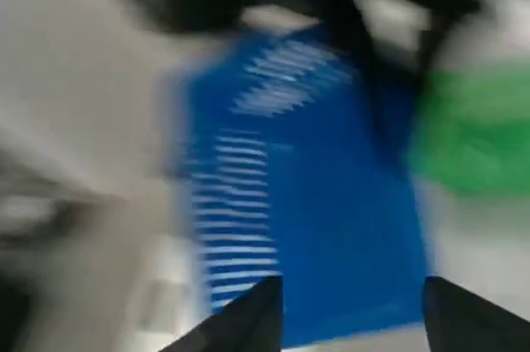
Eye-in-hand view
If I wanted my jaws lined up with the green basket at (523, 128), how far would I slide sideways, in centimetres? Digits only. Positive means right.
18.7
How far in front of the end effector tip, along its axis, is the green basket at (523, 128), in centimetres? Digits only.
30.5
